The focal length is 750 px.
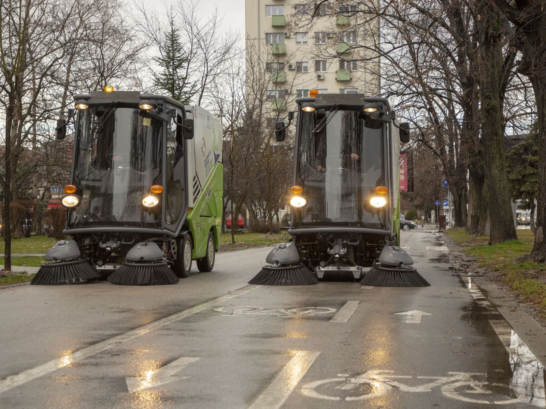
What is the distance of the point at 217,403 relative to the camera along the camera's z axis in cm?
470

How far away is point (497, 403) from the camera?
4715 millimetres

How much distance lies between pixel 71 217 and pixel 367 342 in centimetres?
788

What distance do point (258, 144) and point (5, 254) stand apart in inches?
1162

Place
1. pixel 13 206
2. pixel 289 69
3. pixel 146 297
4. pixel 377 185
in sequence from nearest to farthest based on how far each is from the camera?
pixel 146 297, pixel 377 185, pixel 13 206, pixel 289 69

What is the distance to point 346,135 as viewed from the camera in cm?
1355

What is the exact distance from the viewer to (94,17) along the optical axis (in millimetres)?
29727

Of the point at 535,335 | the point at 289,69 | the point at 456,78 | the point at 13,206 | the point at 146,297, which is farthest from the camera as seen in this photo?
the point at 289,69

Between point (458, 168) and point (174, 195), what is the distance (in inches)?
1235

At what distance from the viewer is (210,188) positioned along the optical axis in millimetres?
16305

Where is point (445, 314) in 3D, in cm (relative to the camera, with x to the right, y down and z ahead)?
(207, 132, 901)

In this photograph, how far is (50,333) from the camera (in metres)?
7.54

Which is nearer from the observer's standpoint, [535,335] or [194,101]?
[535,335]

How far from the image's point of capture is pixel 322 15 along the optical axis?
72.4ft

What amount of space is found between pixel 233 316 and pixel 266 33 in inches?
2843

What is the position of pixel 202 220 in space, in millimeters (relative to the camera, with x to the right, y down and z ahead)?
(-1476, 338, 15649)

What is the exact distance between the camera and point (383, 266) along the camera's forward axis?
1262 cm

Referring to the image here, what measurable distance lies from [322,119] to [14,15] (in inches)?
429

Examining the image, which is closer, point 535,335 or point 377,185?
point 535,335

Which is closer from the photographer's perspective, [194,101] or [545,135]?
[545,135]

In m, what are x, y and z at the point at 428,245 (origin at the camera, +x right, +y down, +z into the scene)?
(6.60, 1.76, 31.81)

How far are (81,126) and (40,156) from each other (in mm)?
24021

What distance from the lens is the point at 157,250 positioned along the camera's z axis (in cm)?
1266
